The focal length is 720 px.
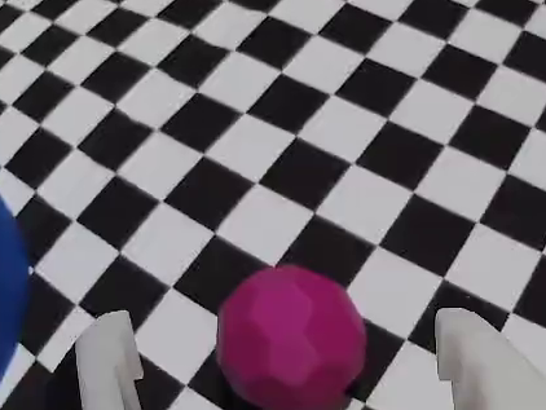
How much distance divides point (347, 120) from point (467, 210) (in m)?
0.047

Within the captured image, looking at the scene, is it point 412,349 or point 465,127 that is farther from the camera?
point 465,127

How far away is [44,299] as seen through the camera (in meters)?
0.190

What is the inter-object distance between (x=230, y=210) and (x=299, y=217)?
0.020 metres

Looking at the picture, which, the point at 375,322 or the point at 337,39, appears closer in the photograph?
the point at 375,322

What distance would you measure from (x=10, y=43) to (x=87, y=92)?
0.056 metres

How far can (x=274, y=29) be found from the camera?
0.794 ft

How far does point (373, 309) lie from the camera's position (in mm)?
178

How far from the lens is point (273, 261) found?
0.189 m

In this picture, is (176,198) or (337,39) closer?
(176,198)

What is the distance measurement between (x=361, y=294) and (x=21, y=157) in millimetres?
122

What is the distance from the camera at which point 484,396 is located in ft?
0.284

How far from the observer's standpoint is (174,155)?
0.704 ft

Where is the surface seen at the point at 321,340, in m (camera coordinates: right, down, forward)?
(0.010, 0.028, 0.144)

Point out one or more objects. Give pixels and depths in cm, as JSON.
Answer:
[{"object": "pink ball", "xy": [294, 339], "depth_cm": 14.4}]

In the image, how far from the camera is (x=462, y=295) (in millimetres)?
177

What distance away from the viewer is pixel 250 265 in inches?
7.47

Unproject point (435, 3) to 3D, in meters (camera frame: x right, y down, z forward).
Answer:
(0.057, -0.073, 0.242)
